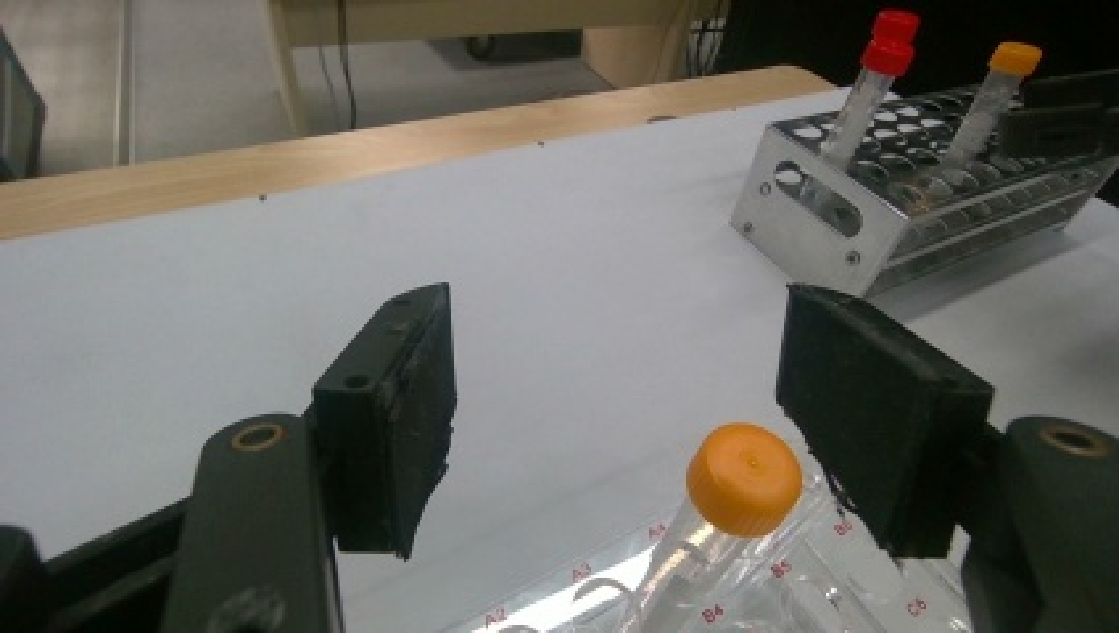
Judging by the image, how wide do you think the orange cap at (742, 468) is? -> about 20 mm
